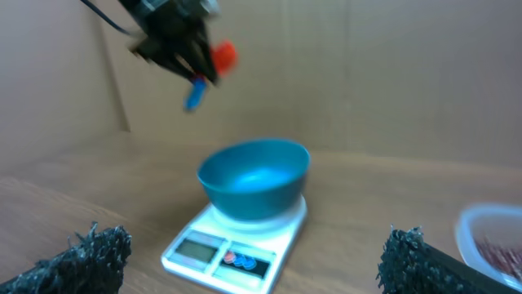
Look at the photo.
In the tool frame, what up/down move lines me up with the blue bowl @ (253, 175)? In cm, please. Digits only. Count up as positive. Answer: -17
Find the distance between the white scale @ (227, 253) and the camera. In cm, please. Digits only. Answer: 34
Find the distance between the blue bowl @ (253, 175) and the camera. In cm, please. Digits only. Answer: 47
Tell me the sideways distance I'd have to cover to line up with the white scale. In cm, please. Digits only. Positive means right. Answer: -4
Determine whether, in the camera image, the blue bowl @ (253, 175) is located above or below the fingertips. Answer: above
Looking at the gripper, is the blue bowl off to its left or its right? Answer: left
